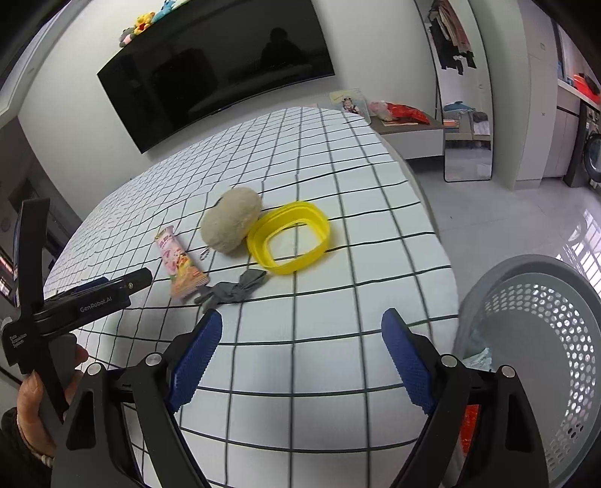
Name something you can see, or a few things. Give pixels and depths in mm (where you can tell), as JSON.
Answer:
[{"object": "low shelf", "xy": [409, 128], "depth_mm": 1051}, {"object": "mirror", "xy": [465, 113]}, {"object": "chain", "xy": [204, 253]}, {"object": "crumpled grey glove", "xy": [232, 289], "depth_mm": 180}, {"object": "grey perforated bin", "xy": [545, 337]}, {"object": "yellow plastic ring", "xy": [288, 237]}]

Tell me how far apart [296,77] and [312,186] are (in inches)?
46.33

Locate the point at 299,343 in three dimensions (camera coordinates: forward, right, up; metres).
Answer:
(0.152, -0.002, -0.061)

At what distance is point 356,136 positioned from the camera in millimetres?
326

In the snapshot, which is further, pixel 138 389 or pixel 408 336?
pixel 408 336

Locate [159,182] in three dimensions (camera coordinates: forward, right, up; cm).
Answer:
(49.9, -37.3, 19.2)

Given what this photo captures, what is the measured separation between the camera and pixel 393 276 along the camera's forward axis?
163 mm

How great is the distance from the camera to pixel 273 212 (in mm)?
228

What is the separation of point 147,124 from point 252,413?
1723mm

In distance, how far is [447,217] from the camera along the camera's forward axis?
1.069m

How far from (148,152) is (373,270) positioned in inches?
72.99

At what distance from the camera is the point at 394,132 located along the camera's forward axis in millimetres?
1067

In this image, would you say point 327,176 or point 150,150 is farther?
point 150,150

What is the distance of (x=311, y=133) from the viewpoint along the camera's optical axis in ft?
1.251

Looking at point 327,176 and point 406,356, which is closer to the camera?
point 406,356

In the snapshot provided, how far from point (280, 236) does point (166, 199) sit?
12.45 inches

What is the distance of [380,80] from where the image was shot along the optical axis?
101.3 centimetres

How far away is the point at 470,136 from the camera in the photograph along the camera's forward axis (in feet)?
3.346
